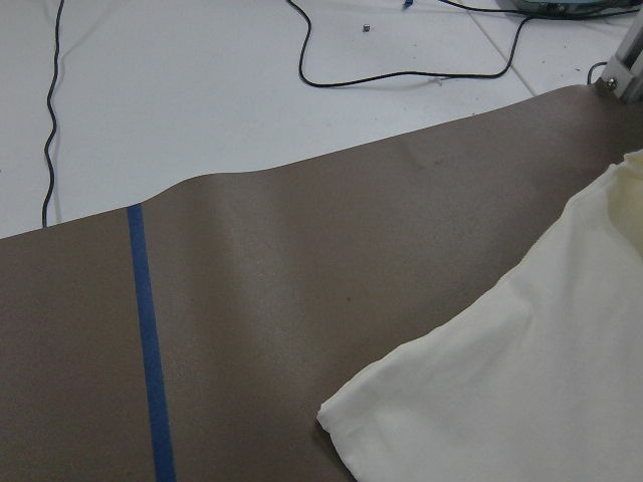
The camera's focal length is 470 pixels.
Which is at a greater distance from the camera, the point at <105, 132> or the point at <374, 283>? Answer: the point at <105, 132>
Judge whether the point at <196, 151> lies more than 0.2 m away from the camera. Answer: yes
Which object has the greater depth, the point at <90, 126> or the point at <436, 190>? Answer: the point at <90, 126>
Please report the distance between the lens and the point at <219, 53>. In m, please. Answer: 0.577 m
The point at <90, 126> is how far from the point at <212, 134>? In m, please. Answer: 0.140 m
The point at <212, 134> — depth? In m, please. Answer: 0.506 m
